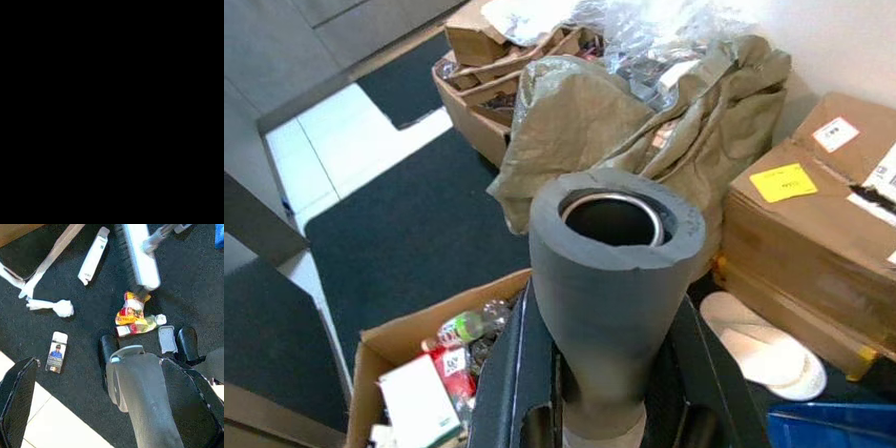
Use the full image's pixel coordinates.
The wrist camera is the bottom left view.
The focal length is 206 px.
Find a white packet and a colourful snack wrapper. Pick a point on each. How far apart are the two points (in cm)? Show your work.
White packet: pixel (94, 256), depth ≈ 59.8 cm
Colourful snack wrapper: pixel (133, 314), depth ≈ 60.8 cm
Gap across the image ≈ 20.3 cm
Depth gap = 60.8 - 59.8 = 1.0 cm
Straight-line distance = √(gap across the image² + depth gap²) = √(20.3² + 1.0²) = 20.3 cm
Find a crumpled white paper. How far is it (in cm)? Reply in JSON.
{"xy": [52, 306], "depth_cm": 62.1}
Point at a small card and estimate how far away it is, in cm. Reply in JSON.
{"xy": [57, 359], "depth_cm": 63.7}
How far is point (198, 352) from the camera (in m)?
0.666
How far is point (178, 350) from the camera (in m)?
0.651
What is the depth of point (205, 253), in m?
0.634
